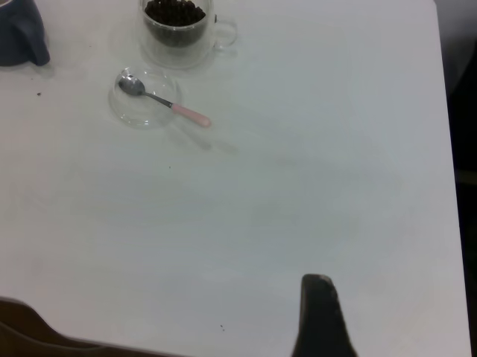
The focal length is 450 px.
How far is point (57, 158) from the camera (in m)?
0.51
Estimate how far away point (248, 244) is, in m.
0.48
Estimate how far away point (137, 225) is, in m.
0.48
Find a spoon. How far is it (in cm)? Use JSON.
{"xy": [131, 85], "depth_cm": 56.4}
